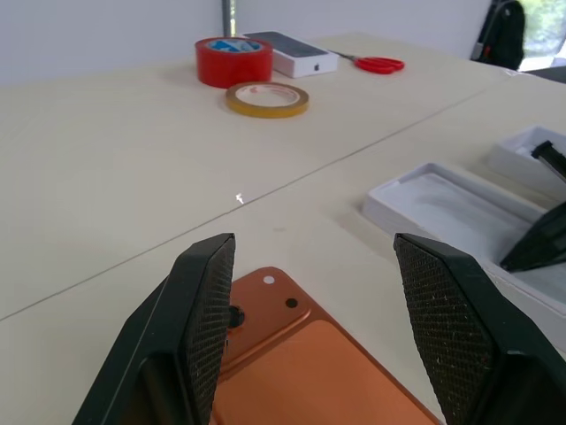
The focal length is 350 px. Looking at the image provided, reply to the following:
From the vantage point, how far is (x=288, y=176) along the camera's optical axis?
308 millimetres

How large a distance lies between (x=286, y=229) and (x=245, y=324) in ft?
0.293

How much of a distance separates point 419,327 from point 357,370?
3.45 inches

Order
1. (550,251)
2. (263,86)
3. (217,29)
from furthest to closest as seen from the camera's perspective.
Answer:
(217,29) → (263,86) → (550,251)

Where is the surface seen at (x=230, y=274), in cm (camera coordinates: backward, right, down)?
(-9.8, -1.5, 1.7)

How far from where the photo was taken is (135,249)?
224mm

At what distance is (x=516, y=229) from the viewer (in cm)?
26.5

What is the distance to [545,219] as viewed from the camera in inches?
8.89

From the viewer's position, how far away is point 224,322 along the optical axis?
3.31 inches

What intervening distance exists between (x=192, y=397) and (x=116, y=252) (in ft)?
0.591

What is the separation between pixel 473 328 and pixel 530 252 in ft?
0.665

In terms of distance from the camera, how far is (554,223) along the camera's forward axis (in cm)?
21.9

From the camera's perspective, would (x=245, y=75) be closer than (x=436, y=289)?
No

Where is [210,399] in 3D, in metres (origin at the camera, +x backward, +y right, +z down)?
(-0.072, -0.016, 0.039)

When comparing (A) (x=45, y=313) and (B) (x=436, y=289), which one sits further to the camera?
(A) (x=45, y=313)

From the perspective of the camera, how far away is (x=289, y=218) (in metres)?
0.262

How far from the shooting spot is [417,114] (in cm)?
45.0

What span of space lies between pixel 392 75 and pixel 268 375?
56.1 cm

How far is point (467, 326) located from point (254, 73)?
47.7 cm

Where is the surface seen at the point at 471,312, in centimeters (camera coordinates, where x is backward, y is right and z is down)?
(-6.4, 3.4, 1.8)

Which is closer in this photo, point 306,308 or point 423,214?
point 306,308

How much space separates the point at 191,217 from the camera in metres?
0.254

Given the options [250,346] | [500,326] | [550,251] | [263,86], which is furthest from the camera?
[263,86]
